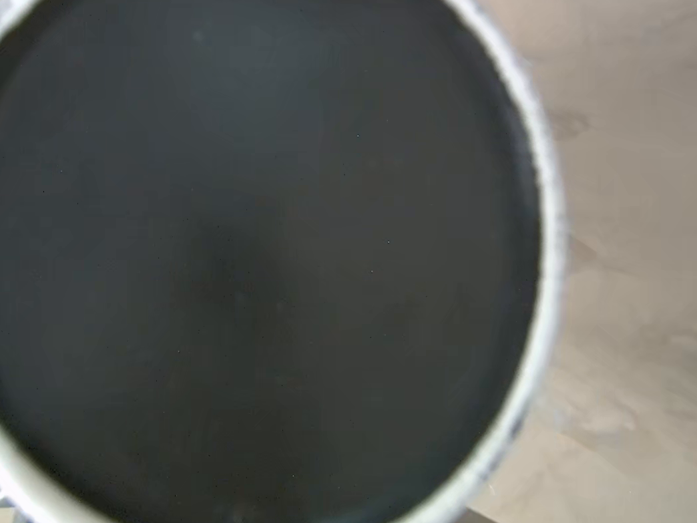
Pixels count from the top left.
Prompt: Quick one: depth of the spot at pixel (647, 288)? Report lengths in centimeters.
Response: around 26.8 centimetres

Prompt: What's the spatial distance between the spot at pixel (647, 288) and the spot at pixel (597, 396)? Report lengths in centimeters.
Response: around 5.8 centimetres

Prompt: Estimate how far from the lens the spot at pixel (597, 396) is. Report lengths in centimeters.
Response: around 25.7 centimetres

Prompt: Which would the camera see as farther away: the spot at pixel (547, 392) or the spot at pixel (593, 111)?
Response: the spot at pixel (593, 111)

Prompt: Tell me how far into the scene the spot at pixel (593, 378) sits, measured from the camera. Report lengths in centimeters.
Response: around 26.1 centimetres

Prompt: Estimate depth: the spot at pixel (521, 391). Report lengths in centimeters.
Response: around 7.2 centimetres

